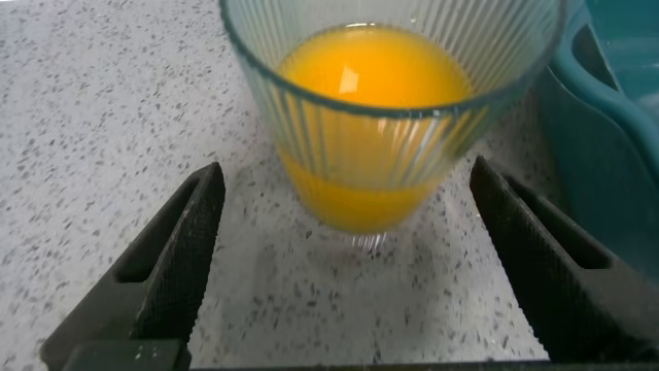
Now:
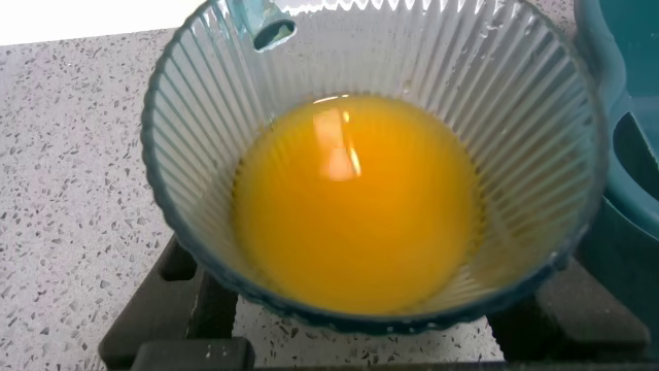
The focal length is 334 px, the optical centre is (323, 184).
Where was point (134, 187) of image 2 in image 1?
[164, 119]
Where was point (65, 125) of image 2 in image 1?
[99, 67]
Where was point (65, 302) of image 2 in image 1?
[111, 211]
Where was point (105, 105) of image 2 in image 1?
[134, 51]
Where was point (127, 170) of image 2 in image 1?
[157, 105]
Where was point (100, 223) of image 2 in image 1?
[137, 148]
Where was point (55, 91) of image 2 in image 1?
[87, 38]
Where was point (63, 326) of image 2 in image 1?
[110, 229]
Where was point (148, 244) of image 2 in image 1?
[180, 165]
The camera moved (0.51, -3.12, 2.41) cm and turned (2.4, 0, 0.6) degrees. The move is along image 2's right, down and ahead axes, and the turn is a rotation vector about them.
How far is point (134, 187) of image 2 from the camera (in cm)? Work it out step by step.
In image 1: (164, 119)
Lens distortion: small
With the camera's turn undone = (164, 119) rotated by (-2.4, 0, -0.6) degrees = (165, 135)
Shift in y = 135 − 187 = -52 px
Pixels from centre = 135 − 184 = -49 px
Depth = (focal length × move down − pixels from centre × move ahead) / shift = (334 × (-3.12) − (-49) × 2.41) / (-52) = (-1042.08 − (-118.09)) / (-52) = -923.99 / (-52) = 17.8 cm
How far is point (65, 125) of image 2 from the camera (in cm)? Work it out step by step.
In image 1: (99, 67)
Lens distortion: small
With the camera's turn undone = (99, 67) rotated by (-2.4, 0, -0.6) degrees = (101, 85)
Shift in y = 85 − 125 = -40 px
Pixels from centre = 85 − 184 = -99 px
Depth = (focal length × move down − pixels from centre × move ahead) / shift = (334 × (-3.12) − (-99) × 2.41) / (-40) = (-1042.08 − (-238.59)) / (-40) = -803.49 / (-40) = 20.1 cm
